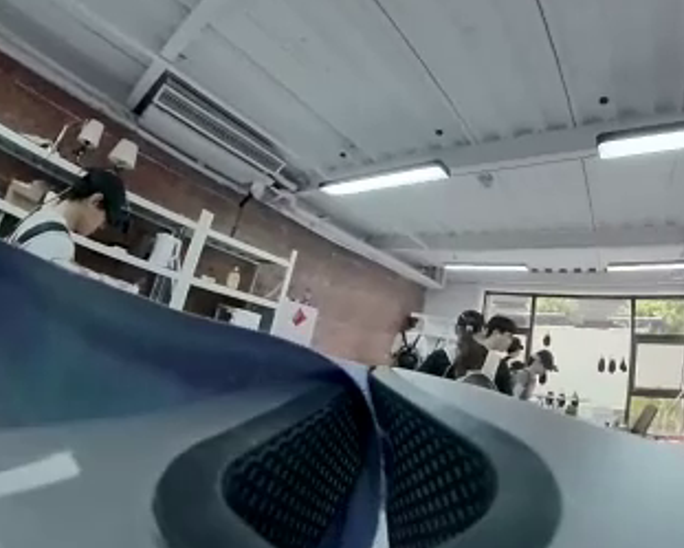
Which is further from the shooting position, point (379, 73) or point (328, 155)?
point (328, 155)

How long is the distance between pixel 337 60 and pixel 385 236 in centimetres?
345.3

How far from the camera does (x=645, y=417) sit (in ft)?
9.933

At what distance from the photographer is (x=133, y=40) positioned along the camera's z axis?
1651 millimetres

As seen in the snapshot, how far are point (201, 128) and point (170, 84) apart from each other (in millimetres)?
440

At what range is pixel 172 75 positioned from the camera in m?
2.138

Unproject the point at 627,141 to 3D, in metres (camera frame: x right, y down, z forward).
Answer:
(1.495, -0.637, 1.269)

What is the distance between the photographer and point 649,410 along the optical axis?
3.066 m

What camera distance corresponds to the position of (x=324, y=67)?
1879 millimetres

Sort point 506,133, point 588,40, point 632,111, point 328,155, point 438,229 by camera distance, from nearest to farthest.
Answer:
point 588,40 < point 632,111 < point 506,133 < point 328,155 < point 438,229

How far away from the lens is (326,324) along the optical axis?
4737mm

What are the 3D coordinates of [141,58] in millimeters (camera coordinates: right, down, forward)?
(-1630, -1609, 2071)

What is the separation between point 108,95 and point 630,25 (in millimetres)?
3881

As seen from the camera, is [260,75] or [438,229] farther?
[438,229]

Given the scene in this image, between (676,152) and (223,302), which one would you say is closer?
(676,152)

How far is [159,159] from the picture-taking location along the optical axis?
9.587 feet

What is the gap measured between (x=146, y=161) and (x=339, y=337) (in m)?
3.426

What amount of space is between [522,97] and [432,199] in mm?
1759

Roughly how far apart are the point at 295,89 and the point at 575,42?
1.842m

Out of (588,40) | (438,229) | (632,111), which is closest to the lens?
(588,40)

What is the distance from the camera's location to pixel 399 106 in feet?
6.874

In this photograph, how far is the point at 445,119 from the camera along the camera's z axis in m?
2.098

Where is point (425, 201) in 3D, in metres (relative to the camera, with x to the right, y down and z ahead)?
(0.924, -0.794, 3.515)
